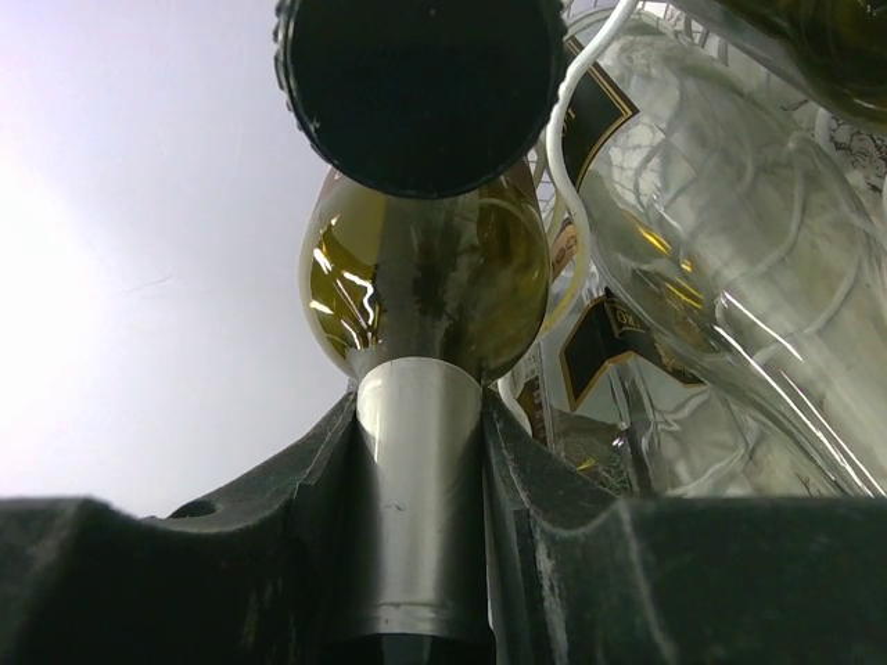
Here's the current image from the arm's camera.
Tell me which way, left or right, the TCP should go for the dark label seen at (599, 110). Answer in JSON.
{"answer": "right"}
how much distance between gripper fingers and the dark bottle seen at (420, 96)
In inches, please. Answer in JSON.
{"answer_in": 3.4}
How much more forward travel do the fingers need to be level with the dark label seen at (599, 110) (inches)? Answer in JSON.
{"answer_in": 4.3}
